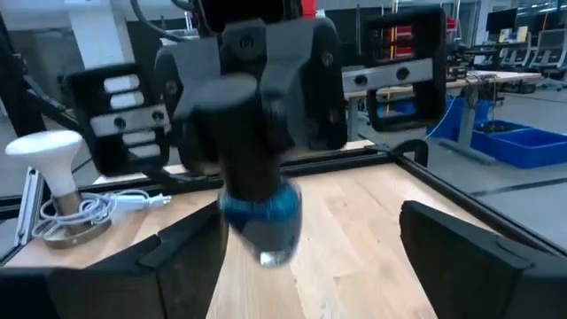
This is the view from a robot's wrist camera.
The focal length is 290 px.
How far away does the spot at (484, 131) sit from the point where this was shot? No need to be exact.
2783 millimeters.
Between the spot at (72, 89) and the spot at (50, 105), what's closest to the camera?
The spot at (72, 89).
Is the spot at (152, 144) farther from the camera than the spot at (37, 168), or is it the other way around?
The spot at (37, 168).
is the spot at (176, 52) closer than 300 millimeters to the camera
Return a boolean.
True
Distance between the spot at (72, 89) and the spot at (152, 144) please
No need to be exact.
45 millimeters.
Compute the norm of the vector from the spot at (176, 52) to the spot at (37, 168). No need to be exact.
451 millimeters.
